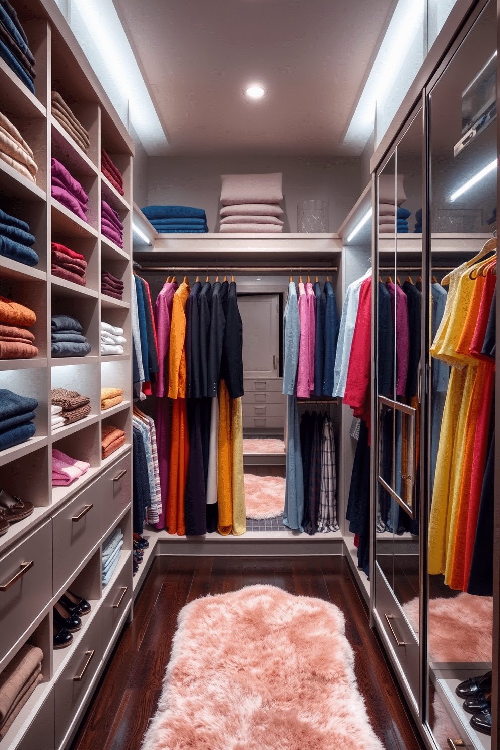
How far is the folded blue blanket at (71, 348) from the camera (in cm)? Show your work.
Edge pixels: (51, 350), (91, 348)
Physical size parallel to the image plane ≈ 13.6 cm
Apparent size = √((91 - 51)² + (350 - 348)²) = 40 px
Focal length ≈ 460 px
Depth = focal length × physical size / apparent size = 460 × 13.6 / 40 = 156.4 cm
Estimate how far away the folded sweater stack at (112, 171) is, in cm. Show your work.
Edge pixels: (102, 148), (122, 195)
Physical size parallel to the image plane ≈ 22.8 cm
Apparent size = √((122 - 102)² + (195 - 148)²) = 51 px
Depth = focal length × physical size / apparent size = 460 × 22.8 / 51 = 205.6 cm
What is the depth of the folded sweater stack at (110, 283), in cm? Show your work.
Edge pixels: (102, 270), (122, 299)
Physical size parallel to the image plane ≈ 16.1 cm
Apparent size = √((122 - 102)² + (299 - 270)²) = 35 px
Depth = focal length × physical size / apparent size = 460 × 16.1 / 35 = 211.6 cm
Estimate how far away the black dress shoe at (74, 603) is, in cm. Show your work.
Edge pixels: (64, 592), (88, 612)
Physical size parallel to the image plane ≈ 11.5 cm
Apparent size = √((88 - 64)² + (612 - 592)²) = 31 px
Depth = focal length × physical size / apparent size = 460 × 11.5 / 31 = 170.6 cm
